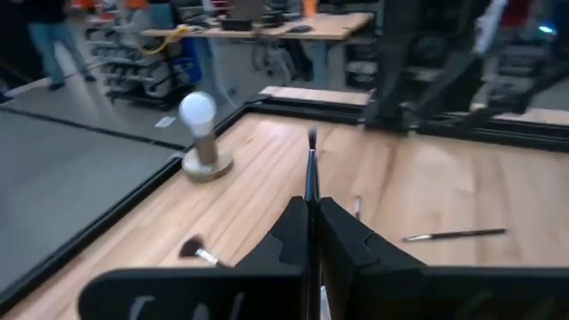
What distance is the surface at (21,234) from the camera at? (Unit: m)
1.67 m
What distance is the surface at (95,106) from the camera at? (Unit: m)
3.23 m
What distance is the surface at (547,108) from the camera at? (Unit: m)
0.65 m
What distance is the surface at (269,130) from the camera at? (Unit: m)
0.69 m
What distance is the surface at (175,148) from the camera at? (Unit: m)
2.30 m
